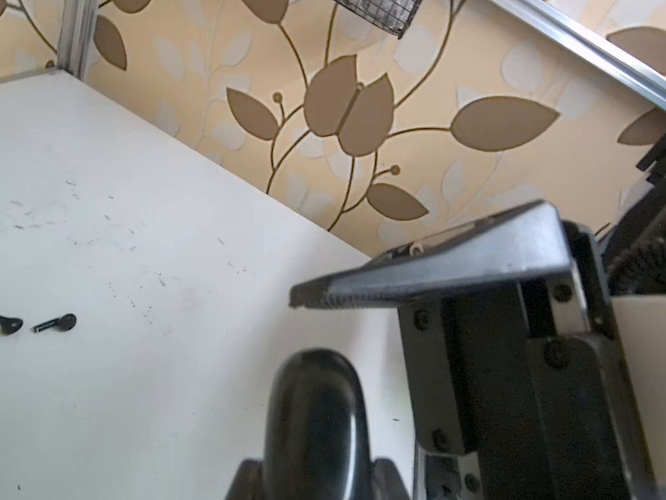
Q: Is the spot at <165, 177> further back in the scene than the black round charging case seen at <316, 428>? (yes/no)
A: yes
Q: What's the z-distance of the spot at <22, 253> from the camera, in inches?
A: about 16.7 inches
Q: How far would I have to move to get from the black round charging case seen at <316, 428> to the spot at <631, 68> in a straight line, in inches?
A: about 27.4 inches
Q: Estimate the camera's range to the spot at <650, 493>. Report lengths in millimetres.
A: about 124 millimetres
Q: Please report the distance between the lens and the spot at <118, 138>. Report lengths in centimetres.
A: about 64.1 centimetres
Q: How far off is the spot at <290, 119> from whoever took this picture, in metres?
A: about 0.735 metres
